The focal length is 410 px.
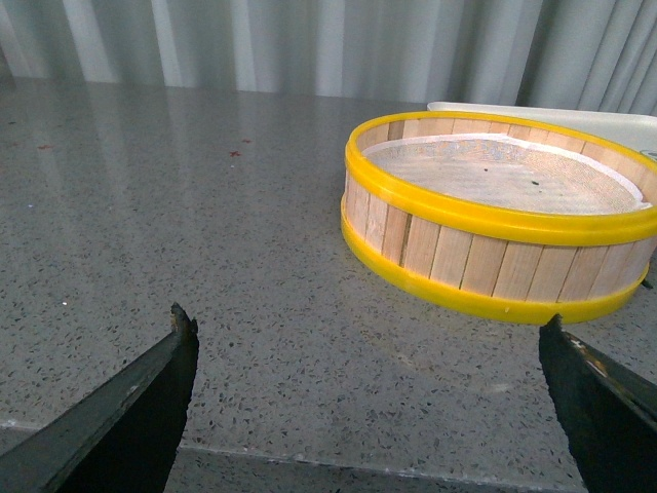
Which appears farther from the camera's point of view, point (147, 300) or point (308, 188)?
point (308, 188)

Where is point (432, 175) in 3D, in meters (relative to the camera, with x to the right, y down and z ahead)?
(0.089, -0.066, 0.349)

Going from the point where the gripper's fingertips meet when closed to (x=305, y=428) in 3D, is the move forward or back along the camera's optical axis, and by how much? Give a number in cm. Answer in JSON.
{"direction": "forward", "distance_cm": 7.1}

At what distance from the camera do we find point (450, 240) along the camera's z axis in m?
0.222

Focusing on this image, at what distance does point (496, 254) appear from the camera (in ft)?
0.707

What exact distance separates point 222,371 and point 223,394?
0.045 ft

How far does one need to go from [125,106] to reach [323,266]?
527mm

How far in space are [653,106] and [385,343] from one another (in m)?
0.768

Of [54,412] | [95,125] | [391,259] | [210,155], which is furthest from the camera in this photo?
[95,125]

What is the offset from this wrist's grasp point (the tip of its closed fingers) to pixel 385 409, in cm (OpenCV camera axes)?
(1.7, 4.9, 8.1)

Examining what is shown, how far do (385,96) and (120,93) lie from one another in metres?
0.463

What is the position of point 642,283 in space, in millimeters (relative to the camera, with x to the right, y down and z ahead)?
(212, 21, 273)

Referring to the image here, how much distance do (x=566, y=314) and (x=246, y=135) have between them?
0.419m

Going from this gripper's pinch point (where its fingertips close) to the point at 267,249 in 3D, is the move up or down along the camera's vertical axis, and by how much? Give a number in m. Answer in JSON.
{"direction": "up", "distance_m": 0.024}

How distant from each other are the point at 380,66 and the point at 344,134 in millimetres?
263

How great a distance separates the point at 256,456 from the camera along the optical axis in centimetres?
16.2

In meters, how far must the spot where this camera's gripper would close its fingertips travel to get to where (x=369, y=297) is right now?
0.148

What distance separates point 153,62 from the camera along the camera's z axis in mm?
744

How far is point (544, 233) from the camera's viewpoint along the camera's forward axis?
20.3 cm

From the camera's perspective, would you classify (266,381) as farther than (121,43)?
No

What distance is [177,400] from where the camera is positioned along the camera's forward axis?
0.087m

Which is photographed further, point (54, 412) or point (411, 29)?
point (411, 29)

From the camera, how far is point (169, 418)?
0.085 m

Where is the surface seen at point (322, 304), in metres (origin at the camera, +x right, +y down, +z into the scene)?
(-0.003, 0.031, 0.241)

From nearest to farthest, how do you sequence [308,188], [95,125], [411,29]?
[308,188] < [95,125] < [411,29]

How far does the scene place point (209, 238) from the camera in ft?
0.977

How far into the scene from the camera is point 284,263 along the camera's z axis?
275 mm
